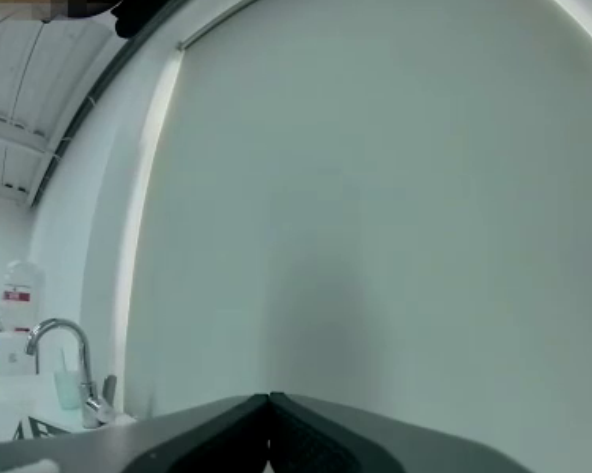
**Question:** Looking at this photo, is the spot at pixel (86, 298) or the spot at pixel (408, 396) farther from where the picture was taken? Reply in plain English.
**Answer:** The spot at pixel (86, 298).

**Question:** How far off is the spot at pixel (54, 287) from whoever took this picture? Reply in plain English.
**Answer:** The depth is 81.6 centimetres.

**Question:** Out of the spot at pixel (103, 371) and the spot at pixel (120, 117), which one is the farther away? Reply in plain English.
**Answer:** It's the spot at pixel (120, 117).

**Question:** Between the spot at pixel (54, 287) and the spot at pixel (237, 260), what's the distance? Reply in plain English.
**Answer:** Best guess: 110.1 centimetres.

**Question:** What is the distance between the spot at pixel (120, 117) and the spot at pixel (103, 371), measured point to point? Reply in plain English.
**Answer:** It's about 100.0 centimetres.

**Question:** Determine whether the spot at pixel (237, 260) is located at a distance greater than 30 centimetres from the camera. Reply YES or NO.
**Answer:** YES

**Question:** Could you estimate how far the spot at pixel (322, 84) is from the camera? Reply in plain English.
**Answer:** Somewhere near 57.7 centimetres.

